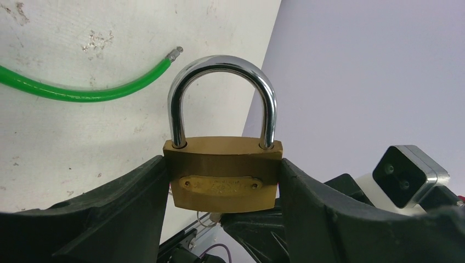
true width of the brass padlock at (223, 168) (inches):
2
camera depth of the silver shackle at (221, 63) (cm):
11
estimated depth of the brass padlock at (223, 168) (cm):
13
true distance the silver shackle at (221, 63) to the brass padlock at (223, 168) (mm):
54
